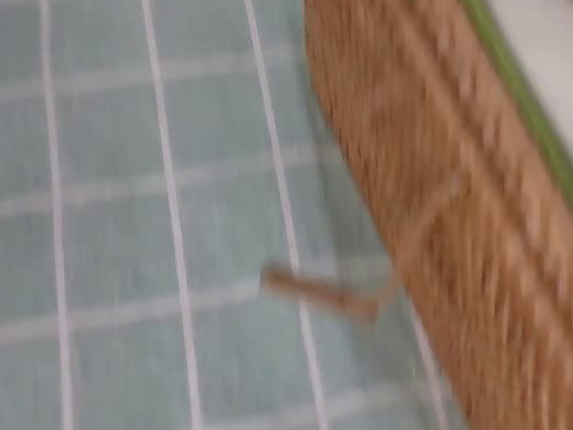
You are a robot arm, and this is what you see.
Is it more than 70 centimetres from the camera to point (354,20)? no
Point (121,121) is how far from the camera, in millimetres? 405
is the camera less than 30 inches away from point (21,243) yes
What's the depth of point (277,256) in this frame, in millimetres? 372
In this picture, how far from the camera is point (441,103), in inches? 10.4
